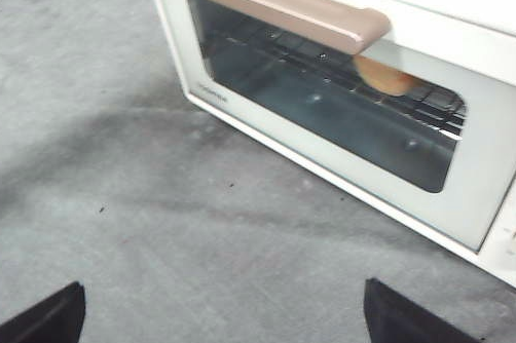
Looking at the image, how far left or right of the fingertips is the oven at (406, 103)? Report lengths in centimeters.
15 centimeters right

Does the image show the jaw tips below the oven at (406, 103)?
yes

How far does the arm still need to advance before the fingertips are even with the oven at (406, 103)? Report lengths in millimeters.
280 millimeters

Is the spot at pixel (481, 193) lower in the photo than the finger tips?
no

